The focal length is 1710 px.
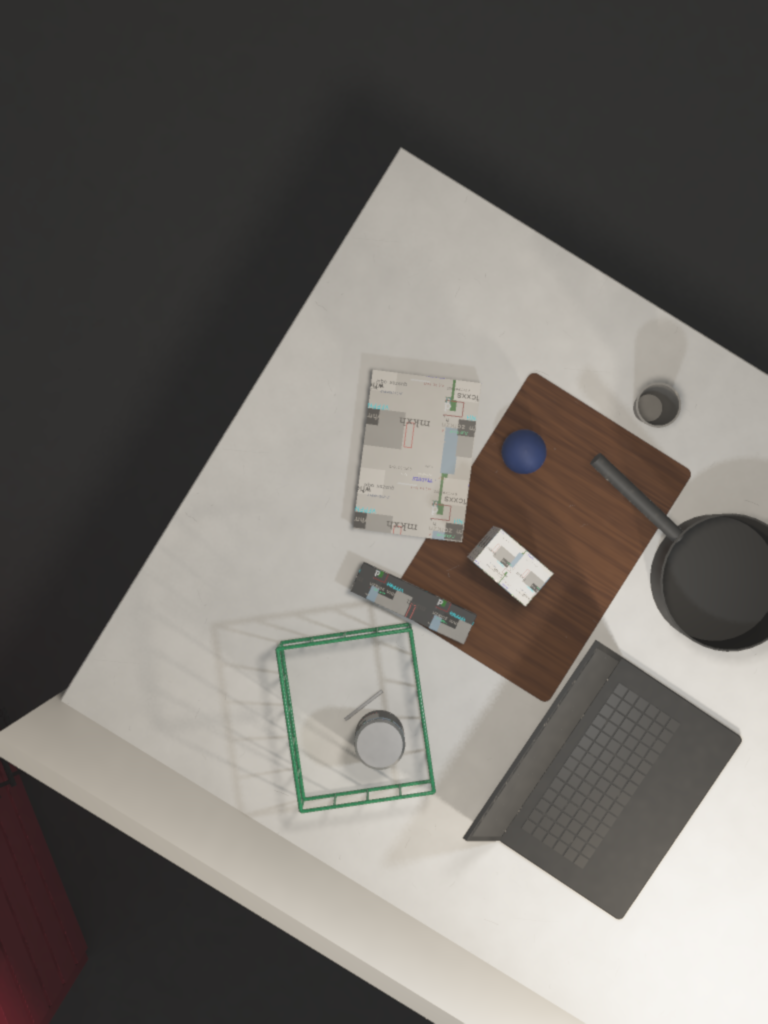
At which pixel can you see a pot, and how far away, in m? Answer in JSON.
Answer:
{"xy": [706, 571], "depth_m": 2.573}

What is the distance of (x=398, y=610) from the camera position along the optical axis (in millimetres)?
2540

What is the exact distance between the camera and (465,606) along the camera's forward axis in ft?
8.45

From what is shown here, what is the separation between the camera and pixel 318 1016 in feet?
10.70

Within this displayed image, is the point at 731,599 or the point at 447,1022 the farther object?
the point at 731,599

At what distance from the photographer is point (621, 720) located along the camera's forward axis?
256.7 cm

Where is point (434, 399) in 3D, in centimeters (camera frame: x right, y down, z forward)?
(7.5, -16.7, 254.5)

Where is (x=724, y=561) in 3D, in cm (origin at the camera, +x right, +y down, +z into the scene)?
(51.3, 7.5, 257.3)

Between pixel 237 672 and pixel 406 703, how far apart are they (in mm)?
259

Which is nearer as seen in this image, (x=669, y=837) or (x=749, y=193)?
(x=669, y=837)

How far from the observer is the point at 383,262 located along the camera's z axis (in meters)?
2.57

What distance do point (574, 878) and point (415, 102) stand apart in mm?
1501

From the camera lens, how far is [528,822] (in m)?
2.57

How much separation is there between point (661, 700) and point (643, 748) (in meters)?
0.08

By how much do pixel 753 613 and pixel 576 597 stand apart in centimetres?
26.7

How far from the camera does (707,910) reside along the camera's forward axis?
101.78 inches

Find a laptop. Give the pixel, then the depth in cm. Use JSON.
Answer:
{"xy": [607, 781], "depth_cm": 257.0}

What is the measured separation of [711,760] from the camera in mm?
2570

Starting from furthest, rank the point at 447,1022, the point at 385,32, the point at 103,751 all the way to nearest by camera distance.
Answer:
the point at 385,32, the point at 103,751, the point at 447,1022
